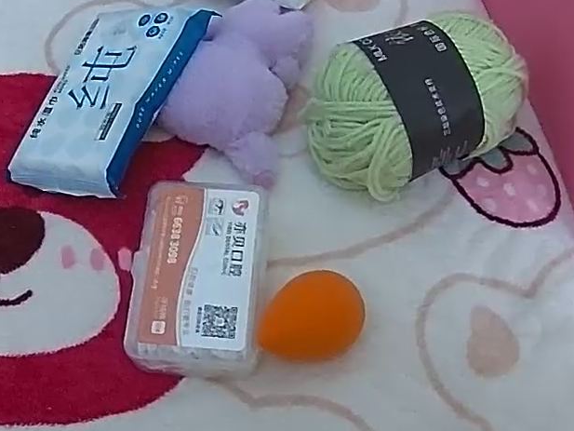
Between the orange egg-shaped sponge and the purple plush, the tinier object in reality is the orange egg-shaped sponge.
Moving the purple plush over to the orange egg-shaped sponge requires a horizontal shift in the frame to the right.
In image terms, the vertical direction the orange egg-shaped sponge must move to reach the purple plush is up.
